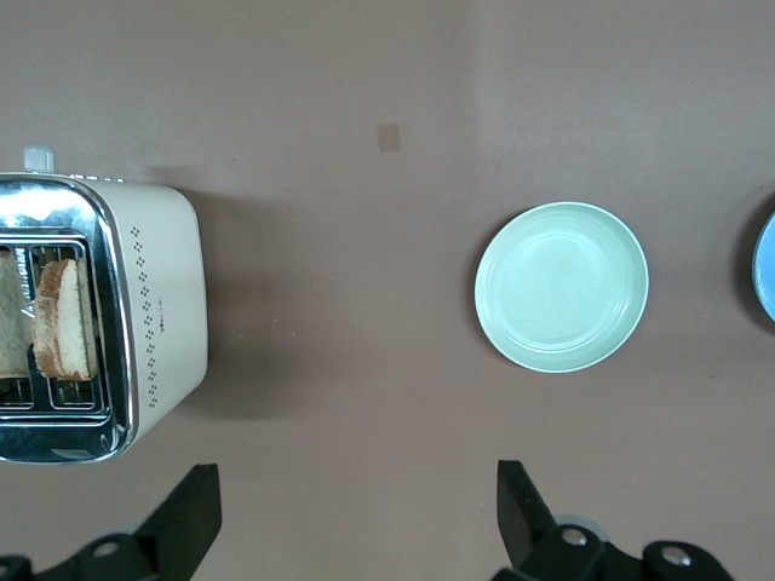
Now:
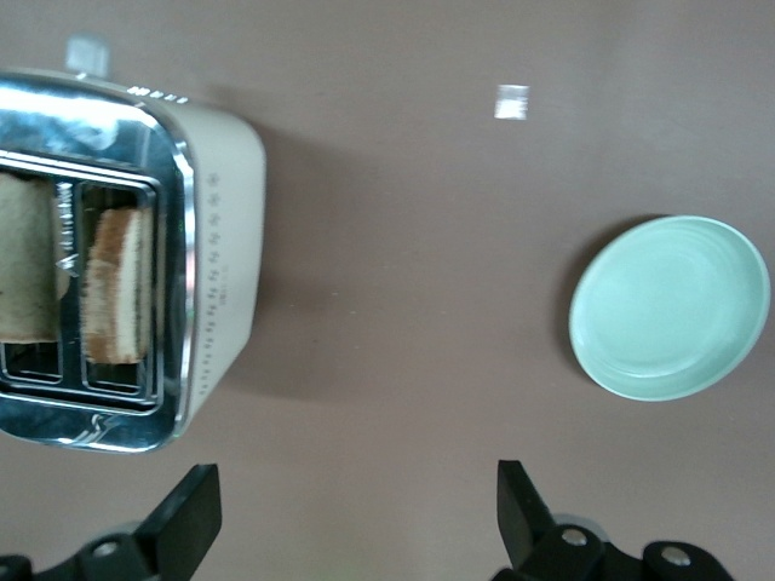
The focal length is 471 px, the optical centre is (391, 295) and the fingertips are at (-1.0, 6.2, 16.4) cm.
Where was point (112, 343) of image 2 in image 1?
[58, 358]
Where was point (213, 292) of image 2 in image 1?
[149, 320]
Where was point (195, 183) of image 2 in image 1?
[114, 233]
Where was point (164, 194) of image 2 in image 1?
[90, 244]
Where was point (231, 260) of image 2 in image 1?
[167, 295]
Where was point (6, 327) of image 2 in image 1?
out of view
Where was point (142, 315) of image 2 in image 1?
[89, 342]
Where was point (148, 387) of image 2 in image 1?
[102, 402]
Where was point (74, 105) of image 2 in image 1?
[20, 192]
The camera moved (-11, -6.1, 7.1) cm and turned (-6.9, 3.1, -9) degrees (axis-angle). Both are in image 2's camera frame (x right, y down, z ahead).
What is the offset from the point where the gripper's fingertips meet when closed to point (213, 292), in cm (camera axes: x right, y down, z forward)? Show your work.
Match in image 1: (149, 320)
Lens distortion: small
Corrected for the turn = (149, 320) rotated by (6.9, -3.1, 9) degrees = (118, 222)
Parallax in x = 118 - 213 = -95 px
Pixels from centre = 118 - 391 = -273 px
Depth = (focal length * move right - pixels from centre * move ahead) / parallax = (471 * (-11) - (-273) * 7.1) / (-95) = (-5181 - (-1938.3)) / (-95) = -3242.7 / (-95) = 34.1 cm
Right of the camera = (x - centre x) * depth / focal length = (213 - 391) * 34.1 / 471 = -12.9 cm
Down from the camera = (y - centre y) * depth / focal length = (292 - 295) * 34.1 / 471 = -0.2 cm
Offset = (right, down, depth) - fingertips = (-12.9, -0.2, 34.1) - (-1.0, 6.2, 16.4) = (-11.9, -6.4, 17.7) cm
Is that point where the fingertips would close? no
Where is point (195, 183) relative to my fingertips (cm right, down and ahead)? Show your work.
Match in image 1: (114, 233)
Lens distortion: small
Corrected for the turn = (114, 233) rotated by (6.9, -3.1, 9) degrees = (88, 123)
Parallax in x = 88 - 195 = -107 px
Pixels from centre = 88 - 391 = -303 px
Depth = (focal length * move right - pixels from centre * move ahead) / parallax = (471 * (-11) - (-303) * 7.1) / (-107) = (-5181 - (-2151.3)) / (-107) = -3029.7 / (-107) = 28.3 cm
Right of the camera = (x - centre x) * depth / focal length = (195 - 391) * 28.3 / 471 = -11.8 cm
Down from the camera = (y - centre y) * depth / focal length = (183 - 295) * 28.3 / 471 = -6.7 cm
Offset = (right, down, depth) - fingertips = (-11.8, -6.7, 28.3) - (-1.0, 6.2, 16.4) = (-10.8, -12.9, 11.9) cm
Is that point where the fingertips would close? no
